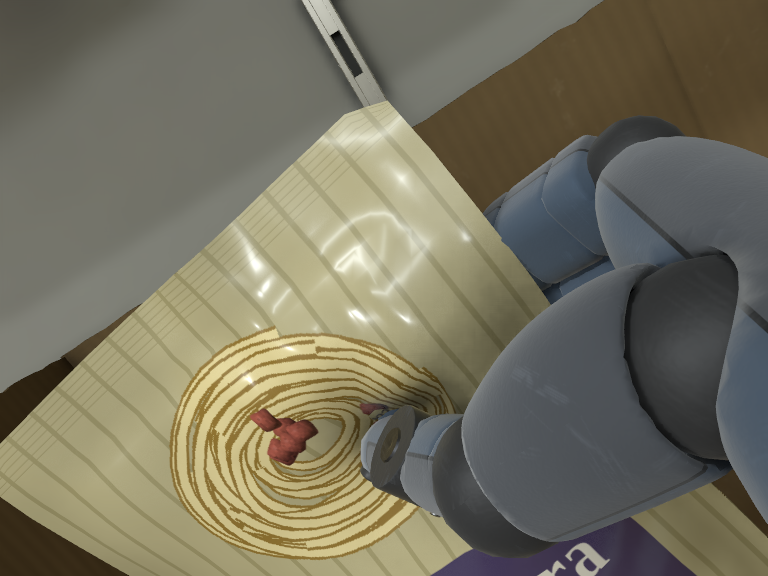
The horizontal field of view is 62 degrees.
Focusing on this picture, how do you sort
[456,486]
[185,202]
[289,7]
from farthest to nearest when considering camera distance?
[185,202]
[289,7]
[456,486]

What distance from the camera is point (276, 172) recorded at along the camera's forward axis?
0.381 m

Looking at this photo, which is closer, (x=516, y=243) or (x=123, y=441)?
(x=516, y=243)

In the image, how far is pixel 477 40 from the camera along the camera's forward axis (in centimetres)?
36.3

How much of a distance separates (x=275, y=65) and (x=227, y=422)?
27.0cm

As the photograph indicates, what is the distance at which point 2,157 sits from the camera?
1.238 feet

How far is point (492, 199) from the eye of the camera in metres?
0.315

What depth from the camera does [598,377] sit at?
0.234 feet

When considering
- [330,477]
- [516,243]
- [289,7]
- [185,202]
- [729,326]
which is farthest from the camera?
[185,202]

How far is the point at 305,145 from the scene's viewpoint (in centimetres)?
37.7

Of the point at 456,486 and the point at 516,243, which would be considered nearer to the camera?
the point at 456,486

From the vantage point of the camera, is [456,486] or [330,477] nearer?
[456,486]

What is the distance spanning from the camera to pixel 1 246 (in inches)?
15.42

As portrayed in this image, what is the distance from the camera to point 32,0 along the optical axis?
355 millimetres

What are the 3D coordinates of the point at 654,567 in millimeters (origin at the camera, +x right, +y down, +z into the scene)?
(62, 64, 145)

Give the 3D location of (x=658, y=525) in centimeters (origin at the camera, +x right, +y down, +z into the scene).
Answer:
(6.2, 5.4, 14.5)

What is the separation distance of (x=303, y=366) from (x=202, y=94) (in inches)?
11.05

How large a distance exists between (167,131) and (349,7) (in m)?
0.127

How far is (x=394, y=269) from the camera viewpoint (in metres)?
0.131

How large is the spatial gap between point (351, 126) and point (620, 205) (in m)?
0.061

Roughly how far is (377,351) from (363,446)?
25 mm

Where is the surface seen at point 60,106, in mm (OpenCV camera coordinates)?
(-188, -105, 370)
